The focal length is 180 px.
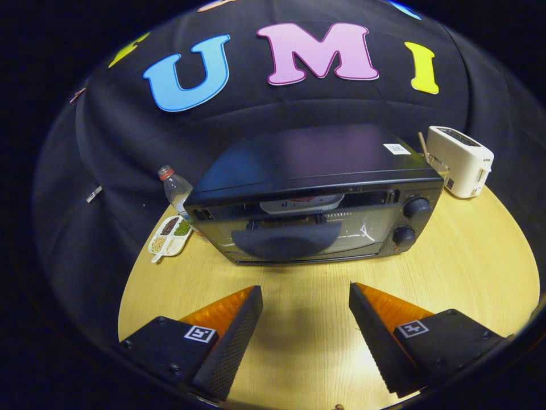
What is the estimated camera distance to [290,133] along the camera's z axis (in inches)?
11.43

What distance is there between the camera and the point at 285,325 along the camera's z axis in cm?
20.0

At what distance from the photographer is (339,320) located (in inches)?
7.41

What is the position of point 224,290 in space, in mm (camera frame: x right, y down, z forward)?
(-87, 161, 270)

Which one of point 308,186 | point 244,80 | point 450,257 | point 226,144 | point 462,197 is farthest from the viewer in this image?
point 226,144

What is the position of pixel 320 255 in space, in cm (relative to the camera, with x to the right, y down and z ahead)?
(6.5, 8.2, 24.4)

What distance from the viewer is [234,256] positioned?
0.27 m

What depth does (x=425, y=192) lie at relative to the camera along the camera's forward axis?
0.14 metres

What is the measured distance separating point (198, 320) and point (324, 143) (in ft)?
0.84

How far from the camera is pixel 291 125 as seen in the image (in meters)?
0.61

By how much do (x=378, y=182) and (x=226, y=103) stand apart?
25.13 inches

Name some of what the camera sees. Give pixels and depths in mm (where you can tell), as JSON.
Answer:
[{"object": "white pop-up toaster", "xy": [460, 161]}, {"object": "clear plastic bottle", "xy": [175, 191]}, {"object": "wooden table", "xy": [465, 273]}, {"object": "black toaster oven", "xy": [311, 199], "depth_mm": 168}]

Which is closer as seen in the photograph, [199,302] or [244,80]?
[199,302]

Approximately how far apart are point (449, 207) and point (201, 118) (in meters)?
0.88

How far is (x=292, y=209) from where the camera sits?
17.8 cm

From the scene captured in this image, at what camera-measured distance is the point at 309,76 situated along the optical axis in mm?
465

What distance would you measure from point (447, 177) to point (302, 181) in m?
0.49

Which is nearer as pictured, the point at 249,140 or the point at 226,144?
the point at 249,140
